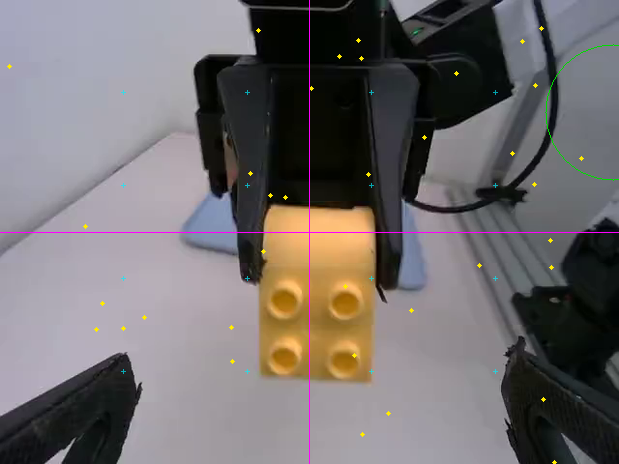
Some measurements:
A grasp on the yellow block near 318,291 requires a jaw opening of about 3.0 cm.
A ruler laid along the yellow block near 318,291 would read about 4.7 cm.
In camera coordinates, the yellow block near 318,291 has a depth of 10.0 cm.
